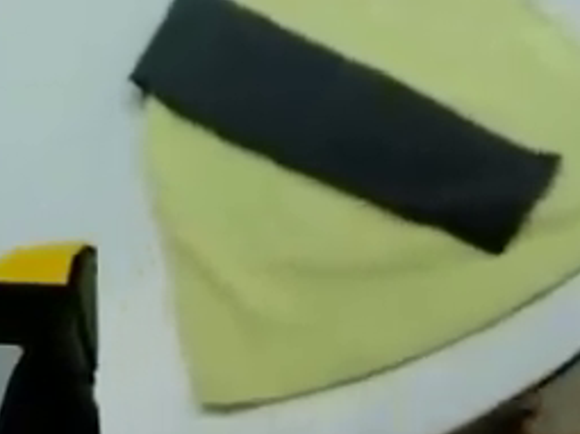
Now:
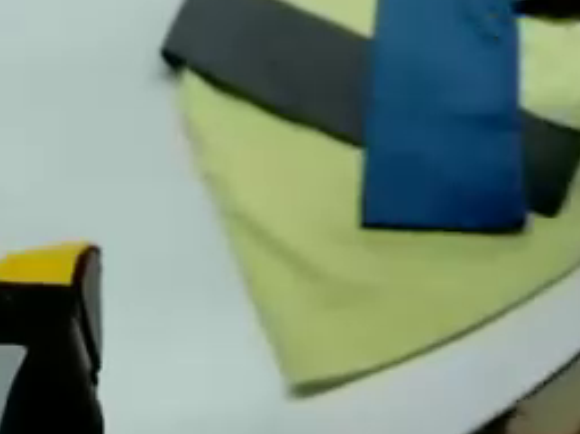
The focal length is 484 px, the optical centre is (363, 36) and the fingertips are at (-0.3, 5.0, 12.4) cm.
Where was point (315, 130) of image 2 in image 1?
[267, 158]
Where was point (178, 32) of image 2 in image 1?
[149, 58]
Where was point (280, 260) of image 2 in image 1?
[215, 291]
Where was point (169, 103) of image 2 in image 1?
[133, 130]
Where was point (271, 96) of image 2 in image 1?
[229, 122]
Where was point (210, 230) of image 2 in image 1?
[155, 260]
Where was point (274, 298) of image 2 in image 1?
[206, 325]
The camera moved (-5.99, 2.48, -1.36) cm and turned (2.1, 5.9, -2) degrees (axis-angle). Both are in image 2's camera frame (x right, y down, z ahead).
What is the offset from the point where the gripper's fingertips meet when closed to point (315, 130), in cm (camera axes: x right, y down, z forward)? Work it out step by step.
Match in image 1: (267, 158)
Lens distortion: small
Without the rotation = (267, 158) rotated by (-2.1, -5.9, 2) degrees = (208, 176)
Shift in x = 208 - 315 = -107 px
Pixels from centre = 208 - 363 = -155 px
Depth = (focal length * move right - pixels from centre * move ahead) / shift = (484 * (-5.99) - (-155) * (-1.36)) / (-107) = (-2899.16 - 210.8) / (-107) = -3109.96 / (-107) = 29.1 cm
Right of the camera: about -3.0 cm
Down from the camera: about 5.8 cm
Offset = (right, down, depth) - fingertips = (-3.0, 5.8, 29.1) - (-0.3, 5.0, 12.4) = (-2.7, 0.8, 16.7) cm
Between the fingers? no
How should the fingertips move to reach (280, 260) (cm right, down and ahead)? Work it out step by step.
Match in image 1: (215, 291)
Lens distortion: too large to triangulate
Depth: about 20.4 cm
Right of the camera: about -3.8 cm
Down from the camera: about 10.3 cm
Offset = (right, down, depth) - fingertips = (-3.8, 10.3, 20.4) - (-0.3, 5.0, 12.4) = (-3.5, 5.3, 8.0) cm
Between the fingers? no
